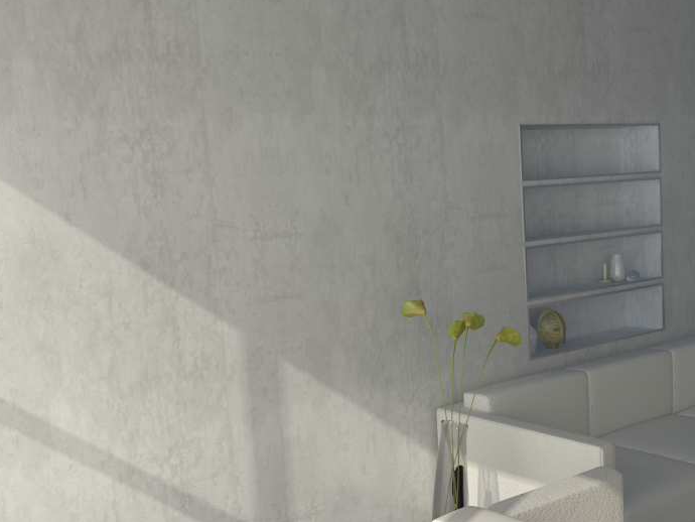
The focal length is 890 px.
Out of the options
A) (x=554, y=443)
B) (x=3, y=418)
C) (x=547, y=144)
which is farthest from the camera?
(x=547, y=144)

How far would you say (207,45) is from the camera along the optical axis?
9.47 ft

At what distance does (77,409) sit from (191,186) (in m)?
0.77

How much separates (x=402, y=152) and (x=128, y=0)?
1127mm

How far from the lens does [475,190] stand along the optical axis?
357cm

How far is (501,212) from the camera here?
365 centimetres

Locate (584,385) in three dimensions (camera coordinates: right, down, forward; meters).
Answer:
(0.97, 0.51, 3.62)

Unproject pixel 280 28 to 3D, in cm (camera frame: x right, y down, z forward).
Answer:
(-22, -78, 304)

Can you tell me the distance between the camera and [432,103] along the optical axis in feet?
11.2

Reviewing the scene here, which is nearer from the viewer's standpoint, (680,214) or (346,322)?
(346,322)

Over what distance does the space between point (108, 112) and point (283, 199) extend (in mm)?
655

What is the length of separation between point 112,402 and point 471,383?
1.49 meters

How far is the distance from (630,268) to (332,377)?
194 cm

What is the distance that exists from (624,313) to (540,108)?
1.28 metres

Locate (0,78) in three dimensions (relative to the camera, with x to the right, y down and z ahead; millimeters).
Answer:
(-968, -509, 2528)

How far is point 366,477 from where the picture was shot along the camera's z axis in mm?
3288

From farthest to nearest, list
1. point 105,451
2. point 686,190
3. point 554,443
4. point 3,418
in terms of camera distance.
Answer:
1. point 686,190
2. point 554,443
3. point 105,451
4. point 3,418

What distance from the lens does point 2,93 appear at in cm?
253

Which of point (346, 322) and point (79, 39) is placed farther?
point (346, 322)

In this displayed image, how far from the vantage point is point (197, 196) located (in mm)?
2877

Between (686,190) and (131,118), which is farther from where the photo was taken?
(686,190)

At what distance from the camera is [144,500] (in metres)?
2.79

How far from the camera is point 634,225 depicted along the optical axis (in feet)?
14.4
